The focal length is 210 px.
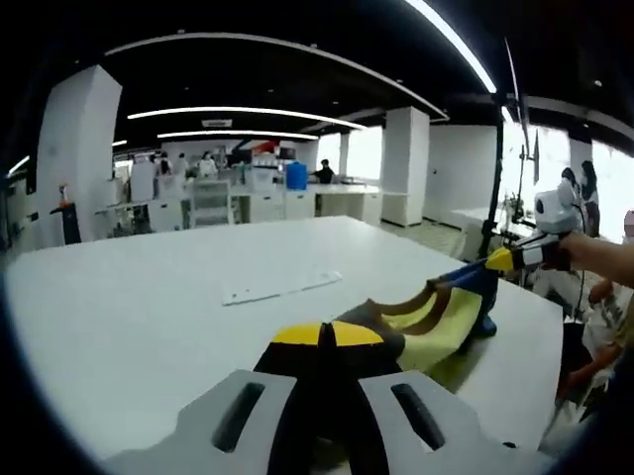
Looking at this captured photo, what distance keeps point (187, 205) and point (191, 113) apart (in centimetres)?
368.8

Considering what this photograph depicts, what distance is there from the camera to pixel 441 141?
4.106 m

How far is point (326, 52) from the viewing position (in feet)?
6.760

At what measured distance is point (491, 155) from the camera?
313.9 cm

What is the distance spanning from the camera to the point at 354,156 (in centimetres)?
556.9

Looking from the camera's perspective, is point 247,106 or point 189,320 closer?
point 189,320

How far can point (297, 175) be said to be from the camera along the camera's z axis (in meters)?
2.595

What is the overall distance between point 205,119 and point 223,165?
148.3 cm

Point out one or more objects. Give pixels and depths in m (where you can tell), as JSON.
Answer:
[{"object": "table stand white pillars", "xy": [406, 163], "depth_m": 3.883}, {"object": "yellow garment", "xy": [441, 327]}]

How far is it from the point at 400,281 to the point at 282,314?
309 millimetres

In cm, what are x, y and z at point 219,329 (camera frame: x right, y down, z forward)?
(-18.8, 16.7, 30.8)

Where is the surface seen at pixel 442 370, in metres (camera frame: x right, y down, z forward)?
(0.177, 0.209, 0.235)

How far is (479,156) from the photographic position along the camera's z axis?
338.5 centimetres

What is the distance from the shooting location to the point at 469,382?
20.0cm

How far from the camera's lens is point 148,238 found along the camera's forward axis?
0.649 metres

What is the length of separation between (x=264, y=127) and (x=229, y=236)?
230.42 inches

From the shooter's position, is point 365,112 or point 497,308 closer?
point 497,308

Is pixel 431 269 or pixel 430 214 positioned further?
pixel 430 214
